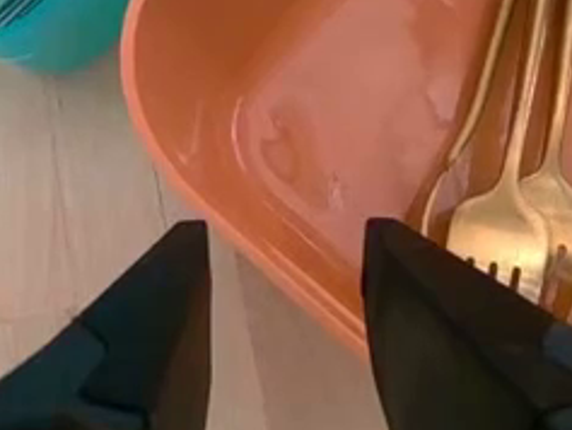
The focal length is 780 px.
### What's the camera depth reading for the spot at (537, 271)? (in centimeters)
20.1 centimetres

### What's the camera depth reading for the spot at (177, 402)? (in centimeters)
7.8 centimetres

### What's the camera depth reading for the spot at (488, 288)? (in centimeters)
8.6 centimetres

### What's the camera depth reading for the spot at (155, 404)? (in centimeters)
6.5 centimetres

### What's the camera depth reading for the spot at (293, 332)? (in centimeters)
22.1 centimetres

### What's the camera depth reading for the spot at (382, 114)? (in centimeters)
22.4 centimetres

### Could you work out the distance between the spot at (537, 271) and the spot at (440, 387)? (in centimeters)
12.8 centimetres

